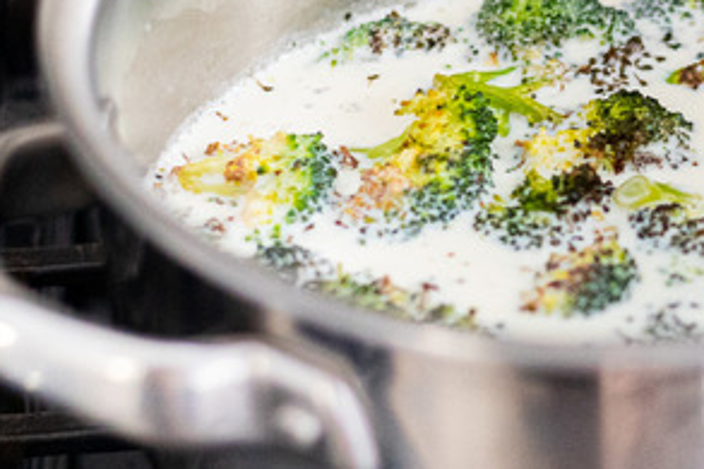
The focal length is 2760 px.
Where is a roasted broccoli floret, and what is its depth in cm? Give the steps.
Location: (440, 150)
Edge pixels: (368, 220), (537, 82)
Span in pixels = sqrt((537 - 368)**2 + (220 - 82)**2) = 218 px
Actual span ~ 4.2 cm
Distance from the camera = focal length * actual span / span in pixels = 2760 * 4.2 / 218 = 53.2 cm
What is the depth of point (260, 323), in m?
0.403
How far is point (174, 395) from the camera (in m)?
0.394
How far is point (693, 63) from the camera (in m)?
0.573
